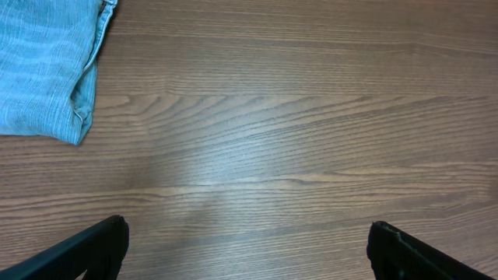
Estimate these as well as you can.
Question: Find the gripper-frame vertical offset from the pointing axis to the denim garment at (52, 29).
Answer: Move the gripper 6cm up.

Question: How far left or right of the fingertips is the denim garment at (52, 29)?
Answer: About 23cm to the left, I think.

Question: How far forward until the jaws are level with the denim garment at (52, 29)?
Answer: Approximately 25cm.

